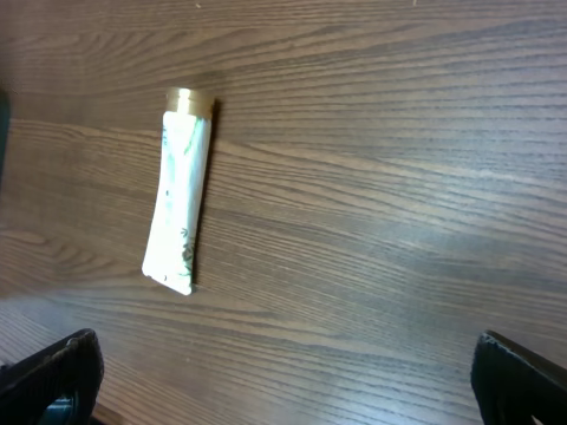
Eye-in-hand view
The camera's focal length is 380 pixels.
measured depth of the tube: 38.3 cm.
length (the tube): 21.1 cm.
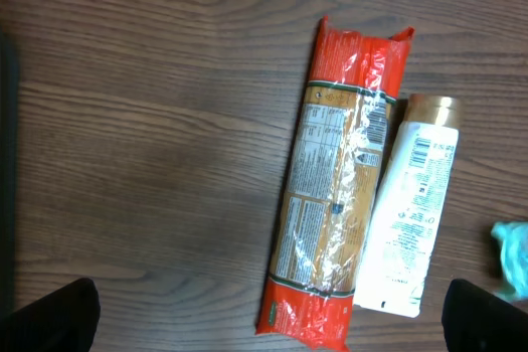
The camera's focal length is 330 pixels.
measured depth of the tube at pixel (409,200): 29.6 cm.
